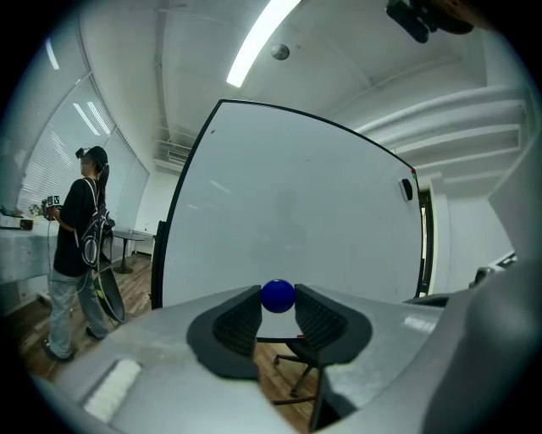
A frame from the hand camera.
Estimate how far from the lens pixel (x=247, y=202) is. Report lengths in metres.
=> 0.376 metres from the camera.
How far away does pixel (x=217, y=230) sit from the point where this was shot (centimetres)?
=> Looks like 35.2 centimetres.
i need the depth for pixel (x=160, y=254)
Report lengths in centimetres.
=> It's roughly 31.2 centimetres from the lens.
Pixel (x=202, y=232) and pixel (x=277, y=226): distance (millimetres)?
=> Around 221 millimetres, point to point.
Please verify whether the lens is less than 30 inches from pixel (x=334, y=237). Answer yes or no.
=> Yes.
